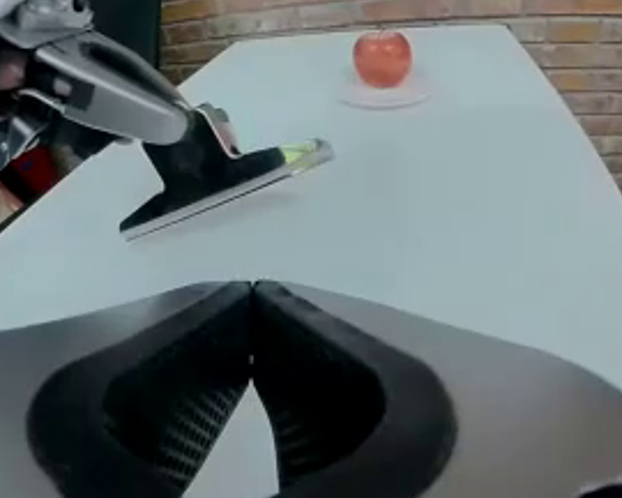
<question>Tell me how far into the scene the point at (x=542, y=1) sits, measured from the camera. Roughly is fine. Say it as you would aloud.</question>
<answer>fifty-five centimetres</answer>
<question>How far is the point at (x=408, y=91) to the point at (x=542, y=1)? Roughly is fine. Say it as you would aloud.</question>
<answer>forty-six centimetres</answer>
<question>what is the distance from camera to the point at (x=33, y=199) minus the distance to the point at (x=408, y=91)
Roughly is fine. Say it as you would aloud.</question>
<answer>forty-two centimetres</answer>
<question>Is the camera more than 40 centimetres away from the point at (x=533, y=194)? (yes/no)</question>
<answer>no</answer>
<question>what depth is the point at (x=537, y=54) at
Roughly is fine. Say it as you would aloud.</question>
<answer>sixty-four centimetres</answer>
